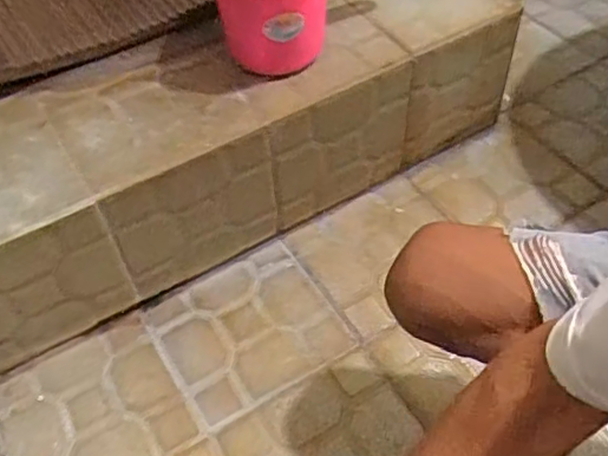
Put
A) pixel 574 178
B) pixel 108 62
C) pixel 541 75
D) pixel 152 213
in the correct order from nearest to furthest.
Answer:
pixel 152 213
pixel 108 62
pixel 574 178
pixel 541 75

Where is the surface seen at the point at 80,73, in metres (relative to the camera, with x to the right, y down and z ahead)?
(-0.271, -0.187, 0.804)

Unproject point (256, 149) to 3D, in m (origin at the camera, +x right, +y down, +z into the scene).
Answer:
(-0.054, -0.089, 0.758)

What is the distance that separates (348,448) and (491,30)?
1.681ft

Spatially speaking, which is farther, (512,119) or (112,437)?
(512,119)

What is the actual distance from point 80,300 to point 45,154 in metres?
0.174

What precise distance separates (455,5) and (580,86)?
1.026ft

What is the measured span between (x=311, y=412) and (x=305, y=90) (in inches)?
14.44

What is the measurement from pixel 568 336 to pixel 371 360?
418 millimetres

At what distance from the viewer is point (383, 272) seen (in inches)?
33.30

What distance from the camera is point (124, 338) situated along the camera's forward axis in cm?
81.6

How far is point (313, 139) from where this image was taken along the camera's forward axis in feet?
2.622

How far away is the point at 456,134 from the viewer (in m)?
0.926

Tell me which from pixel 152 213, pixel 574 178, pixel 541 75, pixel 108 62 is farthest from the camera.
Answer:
pixel 541 75

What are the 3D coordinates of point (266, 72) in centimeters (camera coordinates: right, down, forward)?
(-4.6, -18.9, 81.1)

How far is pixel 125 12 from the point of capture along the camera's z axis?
2.761 feet

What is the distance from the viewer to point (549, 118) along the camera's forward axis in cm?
98.9

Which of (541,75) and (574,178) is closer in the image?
(574,178)

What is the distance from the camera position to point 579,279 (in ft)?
1.673

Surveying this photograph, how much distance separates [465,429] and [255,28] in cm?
50.0

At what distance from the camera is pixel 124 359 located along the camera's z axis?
0.799 m

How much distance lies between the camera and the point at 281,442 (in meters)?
0.724

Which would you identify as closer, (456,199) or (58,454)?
(58,454)
